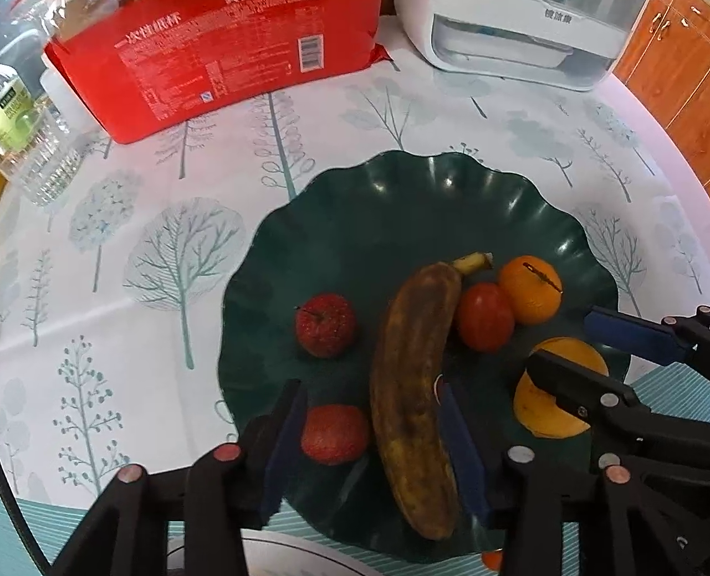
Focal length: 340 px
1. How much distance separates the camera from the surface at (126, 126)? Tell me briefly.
Relative to the camera, the surface at (126, 126) sits at a depth of 9 in.
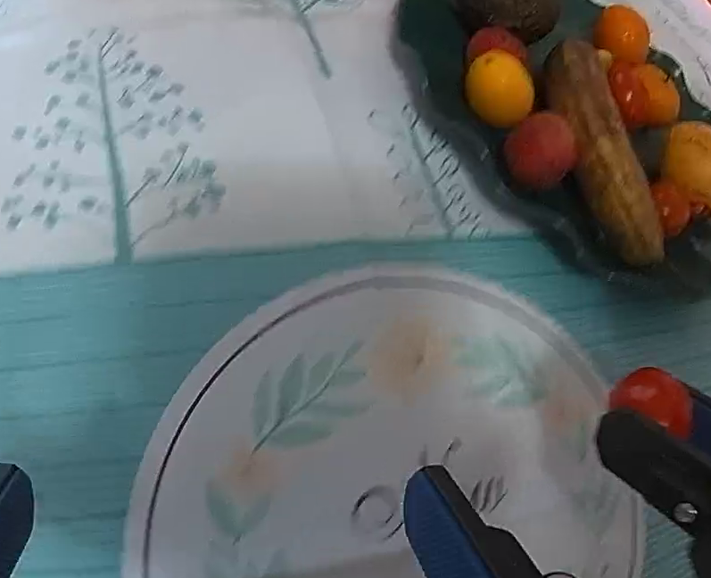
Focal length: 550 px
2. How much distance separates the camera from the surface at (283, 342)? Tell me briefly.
Relative to the camera, the surface at (283, 342) sits at a depth of 7 in.
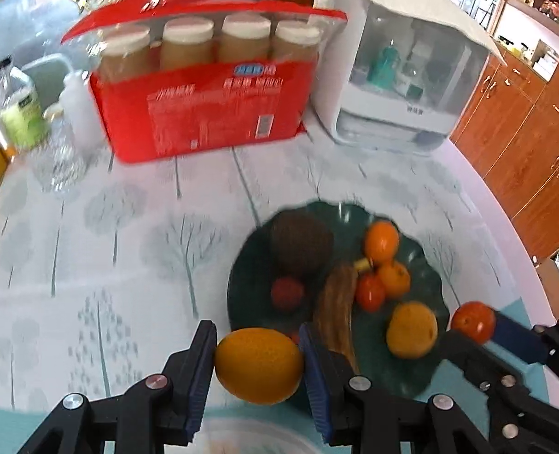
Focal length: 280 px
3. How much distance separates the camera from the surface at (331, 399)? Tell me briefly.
Relative to the camera, the surface at (331, 399) sits at a depth of 3 in.
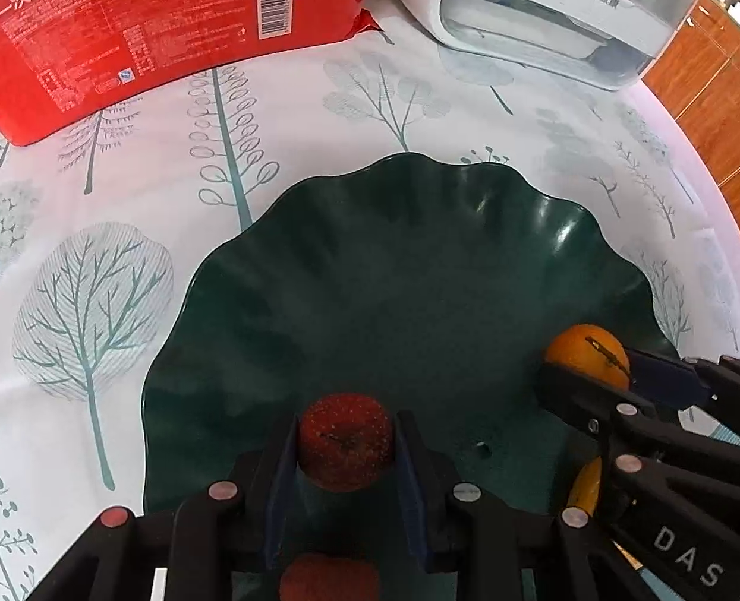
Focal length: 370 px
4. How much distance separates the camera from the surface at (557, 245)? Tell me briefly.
Relative to the camera, the surface at (557, 245) sits at a depth of 6 in.
